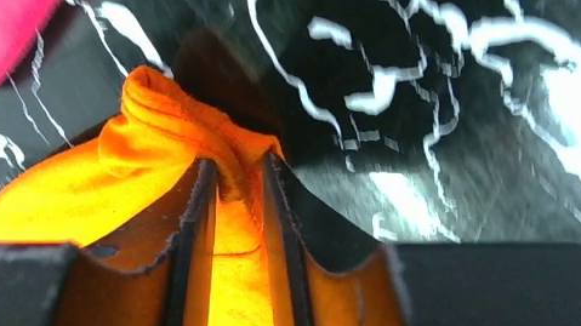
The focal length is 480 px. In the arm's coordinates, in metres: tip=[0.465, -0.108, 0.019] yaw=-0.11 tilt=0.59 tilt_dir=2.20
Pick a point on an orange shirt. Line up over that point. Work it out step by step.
Orange shirt: pixel (153, 125)
Spot straight below the gripper: (238, 162)
Gap right in the picture ≈ -0.025 m
Gap up in the picture ≈ 0.013 m
Picture right, in the arm's axes = (cos(yaw), sin(yaw)) = (cos(-0.11), sin(-0.11)) = (0.994, -0.110)
Picture up, in the arm's axes = (-sin(yaw), cos(yaw)) = (0.110, 0.994)
Move = gap right * picture right + gap up * picture up = -0.025 * (0.994, -0.110) + 0.013 * (0.110, 0.994) = (-0.023, 0.016) m
Target = tip + move = (0.465, -0.108) + (-0.023, 0.016) = (0.442, -0.092) m
Length of the move = sqrt((-0.023)^2 + 0.016^2) = 0.028 m
Lined up before moving (within 0.02 m)? 0.028 >= 0.02, so no
